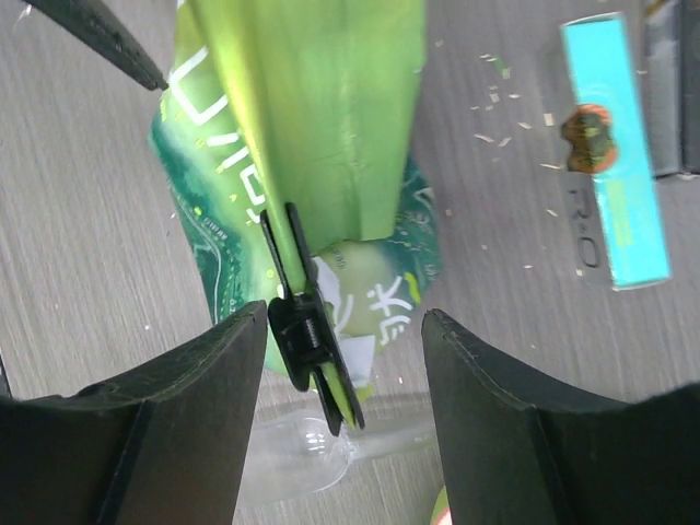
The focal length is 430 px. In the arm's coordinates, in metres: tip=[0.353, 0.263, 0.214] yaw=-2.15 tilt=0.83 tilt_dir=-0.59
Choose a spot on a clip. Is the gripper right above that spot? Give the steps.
Clip: at (308, 334)
Going straight down, the gripper lands at: (344, 295)
Gap right in the picture ≈ -0.013 m
Gap up in the picture ≈ -0.010 m
Picture right, in the arm's axes = (cos(yaw), sin(yaw)) = (cos(-2.15), sin(-2.15)) = (-0.547, -0.837)
Picture up, in the arm's axes = (-sin(yaw), cos(yaw)) = (0.837, -0.547)
Move = gap right × picture right + gap up × picture up = -0.013 × (-0.547, -0.837) + (-0.010) × (0.837, -0.547) = (-0.001, 0.016) m
Goal = tip + move = (0.353, 0.263) + (-0.001, 0.016) = (0.352, 0.279) m
Length of the move = √((-0.001)² + 0.016²) = 0.016 m
Lined up (within 0.02 m)? 0.016 < 0.02, so yes
